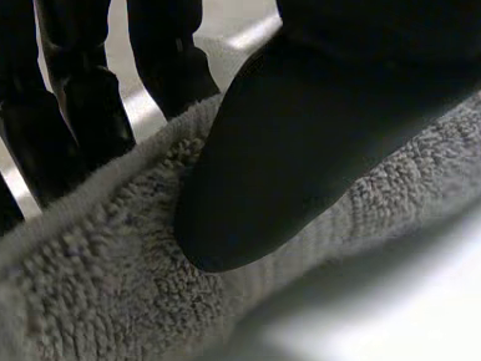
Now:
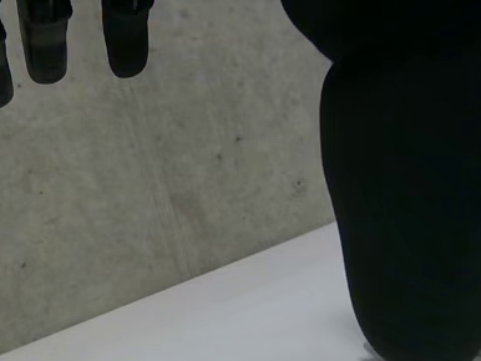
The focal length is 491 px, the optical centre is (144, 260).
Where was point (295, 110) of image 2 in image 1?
out of view
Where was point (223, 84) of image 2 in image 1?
out of view
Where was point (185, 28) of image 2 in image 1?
out of view
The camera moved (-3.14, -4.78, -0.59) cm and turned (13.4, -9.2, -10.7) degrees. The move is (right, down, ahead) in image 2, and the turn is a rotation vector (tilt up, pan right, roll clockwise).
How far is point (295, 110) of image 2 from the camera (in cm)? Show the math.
Same point in image 1: out of view, so can't triangulate
Depth ≈ 72.4 cm
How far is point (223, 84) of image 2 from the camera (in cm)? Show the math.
Same point in image 1: out of view, so can't triangulate
Depth ≈ 68.9 cm
